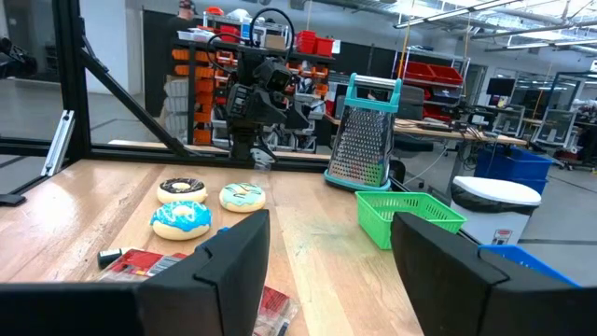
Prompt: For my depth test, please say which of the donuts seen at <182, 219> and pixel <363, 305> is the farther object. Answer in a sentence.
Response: Ranking the donuts seen at <182, 219> and pixel <363, 305> by depth, the farther comes out as the donuts seen at <182, 219>.

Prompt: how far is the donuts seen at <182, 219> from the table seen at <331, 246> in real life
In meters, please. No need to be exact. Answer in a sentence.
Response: The actual distance between the table seen at <331, 246> and the donuts seen at <182, 219> is close to 0.22 m.

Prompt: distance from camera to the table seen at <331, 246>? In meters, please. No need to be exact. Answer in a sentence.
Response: The table seen at <331, 246> is at a depth of 0.46 m.

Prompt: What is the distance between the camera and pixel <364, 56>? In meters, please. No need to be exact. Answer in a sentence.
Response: Pixel <364, 56> is at a depth of 4.83 m.

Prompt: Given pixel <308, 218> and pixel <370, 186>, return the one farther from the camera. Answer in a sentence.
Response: Between pixel <370, 186> and pixel <308, 218>, the one that lies farther from the camera is pixel <370, 186>.

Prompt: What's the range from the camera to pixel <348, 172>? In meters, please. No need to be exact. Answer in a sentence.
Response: As far as I can tell, pixel <348, 172> is 0.69 m from the camera.

